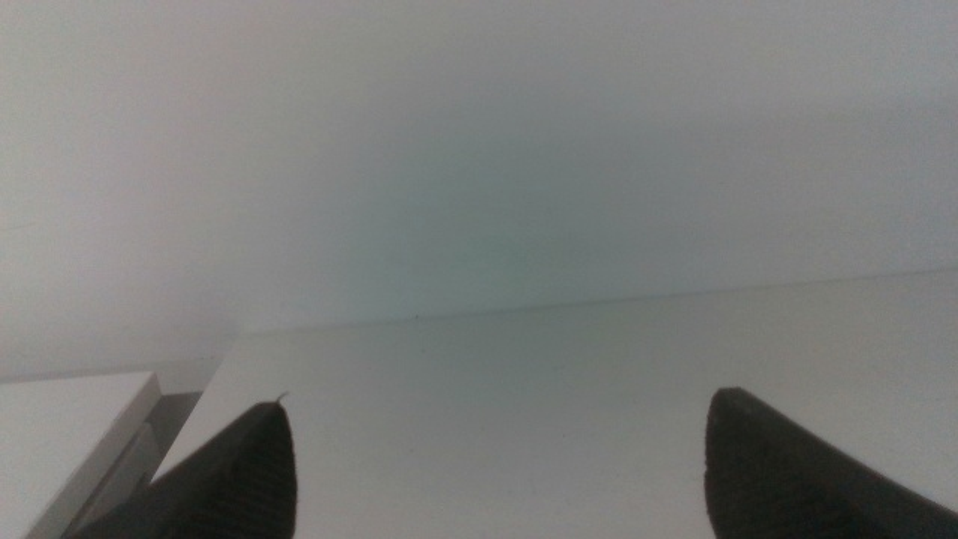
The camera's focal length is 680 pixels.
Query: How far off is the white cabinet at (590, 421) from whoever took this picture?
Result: About 48.0 cm
